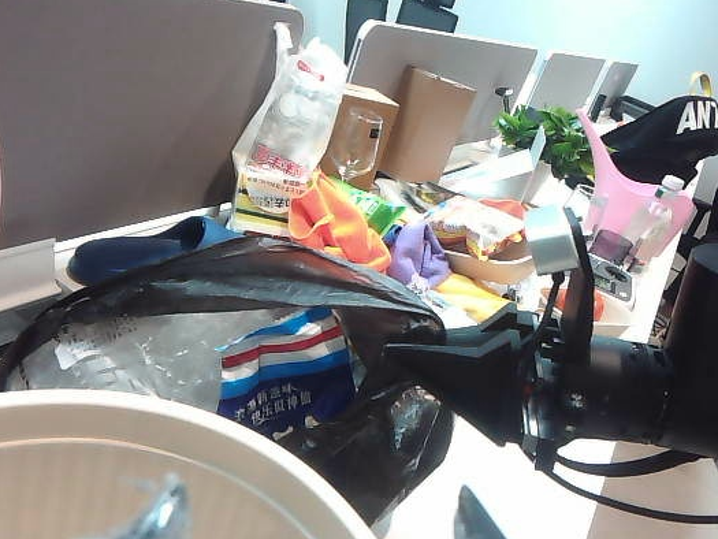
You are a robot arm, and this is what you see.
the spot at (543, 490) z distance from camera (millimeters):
705
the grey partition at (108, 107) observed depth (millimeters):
744
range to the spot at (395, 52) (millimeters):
1281
